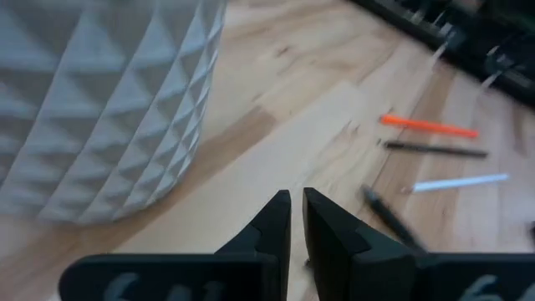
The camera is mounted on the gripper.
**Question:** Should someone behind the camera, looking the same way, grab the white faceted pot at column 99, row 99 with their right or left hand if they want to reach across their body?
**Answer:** right

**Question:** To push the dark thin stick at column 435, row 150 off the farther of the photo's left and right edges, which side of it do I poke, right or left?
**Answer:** right

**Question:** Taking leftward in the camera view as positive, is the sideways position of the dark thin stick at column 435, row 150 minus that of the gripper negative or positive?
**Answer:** negative

